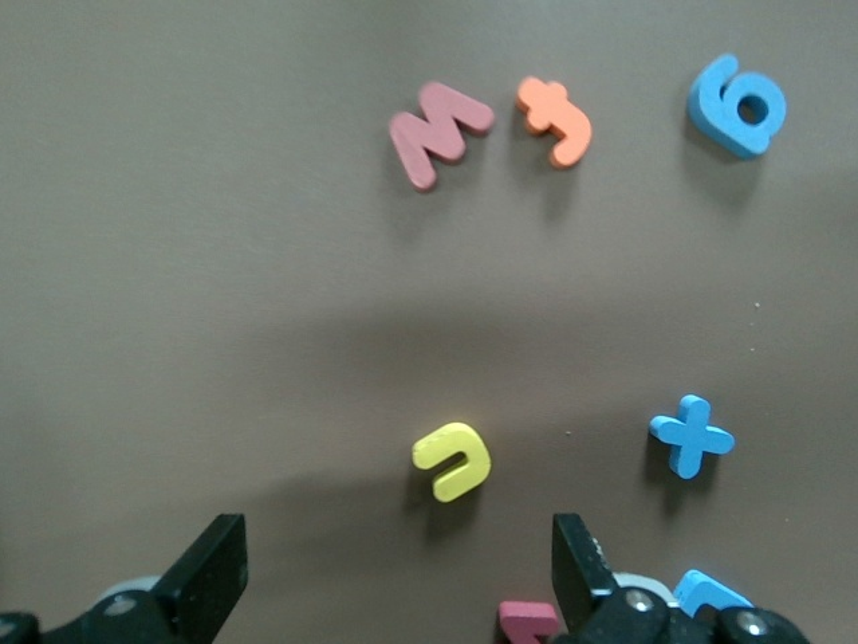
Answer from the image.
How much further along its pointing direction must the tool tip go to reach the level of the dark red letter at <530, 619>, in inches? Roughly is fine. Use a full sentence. The axial distance from the jaws to the dark red letter at <530, 619> is 1 in.
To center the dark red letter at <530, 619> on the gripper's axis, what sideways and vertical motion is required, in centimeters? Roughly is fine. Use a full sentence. In the gripper's frame, pointing the fingers straight at the dark red letter at <530, 619> calls for a shift of 5 cm right and 5 cm down.
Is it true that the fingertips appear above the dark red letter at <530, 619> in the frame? Yes.
